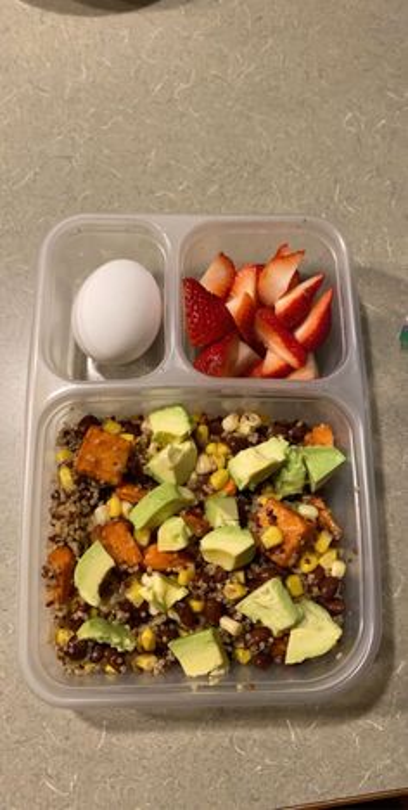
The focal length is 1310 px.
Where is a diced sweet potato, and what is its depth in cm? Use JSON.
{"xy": [289, 533], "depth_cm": 63.5}
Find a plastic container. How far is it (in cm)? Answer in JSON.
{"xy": [216, 395], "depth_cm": 66.2}
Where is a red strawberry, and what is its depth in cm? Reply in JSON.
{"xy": [204, 314], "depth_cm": 66.6}
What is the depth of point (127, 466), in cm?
65.2
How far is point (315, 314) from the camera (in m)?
0.682
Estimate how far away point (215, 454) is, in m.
0.661
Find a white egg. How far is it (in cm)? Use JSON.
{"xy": [116, 312], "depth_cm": 66.3}
